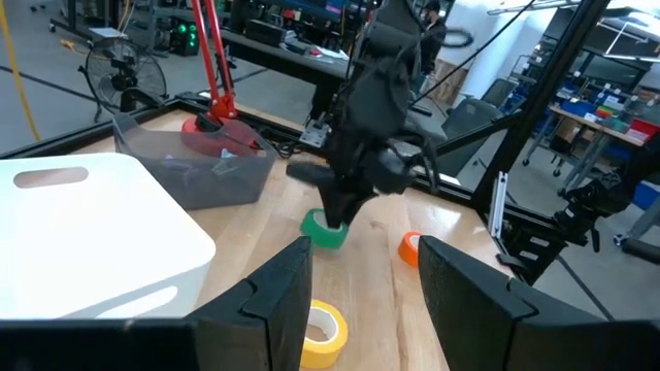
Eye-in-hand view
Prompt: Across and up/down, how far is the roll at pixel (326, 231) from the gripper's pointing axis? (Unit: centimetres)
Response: Move the gripper 2.0 cm to the left and 15.2 cm down.

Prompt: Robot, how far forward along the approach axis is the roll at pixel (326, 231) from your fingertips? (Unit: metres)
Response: It's 0.308 m.

